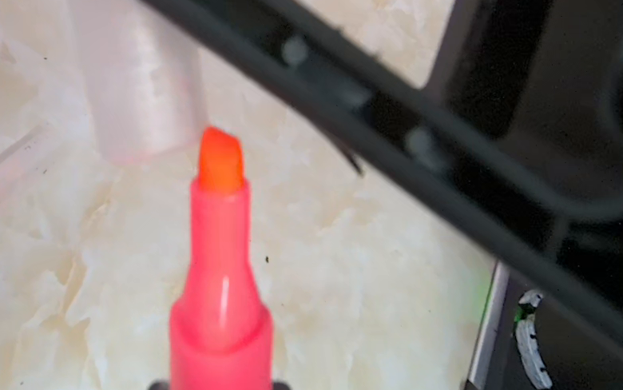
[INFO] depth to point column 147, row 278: 24.8 cm
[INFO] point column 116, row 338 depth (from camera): 23.2 cm
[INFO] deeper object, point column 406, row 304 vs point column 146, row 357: Point column 406, row 304
